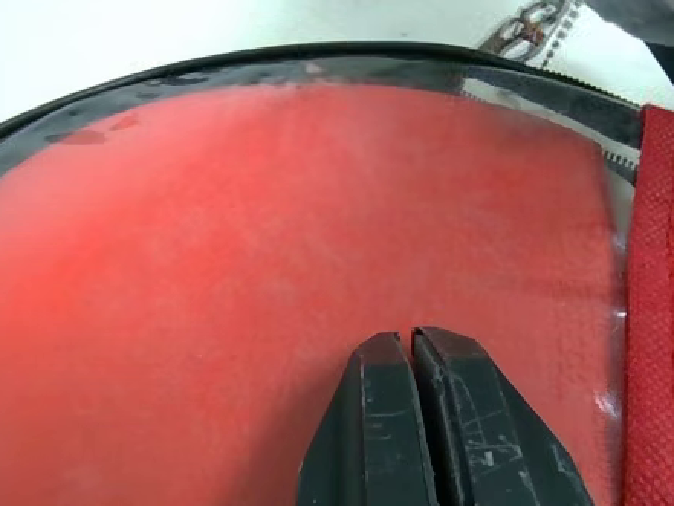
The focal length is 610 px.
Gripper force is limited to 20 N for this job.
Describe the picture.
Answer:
A dark two-fingered gripper is over a rounded red item under clear plastic with black edging and a zipper, on a white surface.
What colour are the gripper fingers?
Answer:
Black or dark grey
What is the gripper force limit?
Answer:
The gripper force limit is 20 N.
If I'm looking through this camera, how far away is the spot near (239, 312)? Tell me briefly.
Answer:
Approximately 4.6 in.
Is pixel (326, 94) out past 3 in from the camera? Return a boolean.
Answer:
true
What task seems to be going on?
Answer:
Handling a zippered case
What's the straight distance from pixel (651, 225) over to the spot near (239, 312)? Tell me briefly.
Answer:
About 3.6 in apart.
